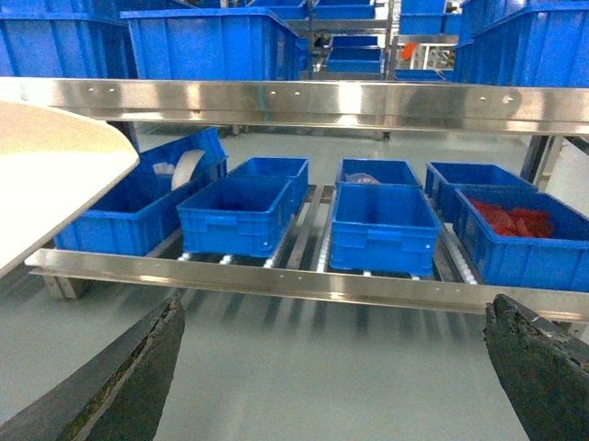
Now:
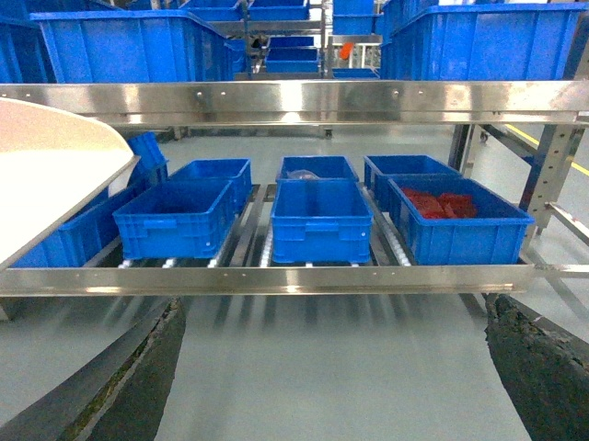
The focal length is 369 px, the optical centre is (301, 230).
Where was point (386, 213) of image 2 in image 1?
[449, 224]
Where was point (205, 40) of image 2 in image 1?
[280, 39]
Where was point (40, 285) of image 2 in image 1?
[102, 269]
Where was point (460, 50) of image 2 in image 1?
[562, 53]
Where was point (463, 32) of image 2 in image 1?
[568, 33]
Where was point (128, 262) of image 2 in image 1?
[187, 255]
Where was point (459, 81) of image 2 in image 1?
[557, 87]
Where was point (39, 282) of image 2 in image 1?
[101, 267]
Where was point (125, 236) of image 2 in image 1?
[186, 229]
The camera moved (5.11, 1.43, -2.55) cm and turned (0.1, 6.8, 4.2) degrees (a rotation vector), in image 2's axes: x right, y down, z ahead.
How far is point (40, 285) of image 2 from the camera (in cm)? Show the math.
Same point in image 1: (102, 269)
Lens distortion: small
With the camera's turn undone = (102, 269) rotated by (-0.1, -6.8, -4.2) degrees = (45, 290)
Parallax in x = 45 - 40 = 5 px, too small to triangulate
Depth by eye ≈ 115.1 cm
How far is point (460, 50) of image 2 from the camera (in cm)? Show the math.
Same point in image 1: (562, 53)
Lens distortion: small
With the camera's turn undone = (562, 53) rotated by (-0.1, -6.8, -4.2) degrees = (489, 50)
Parallax in x = 489 - 460 = 29 px
Pixels from centre = 489 - 301 = 188 px
Depth = (focal length · move right - pixels from centre · move ahead) / parallax = (369 · 5.11 - 188 · (-2.55)) / 29 = (1885.59 - (-479.4)) / 29 = 2364.99 / 29 = 81.6 cm
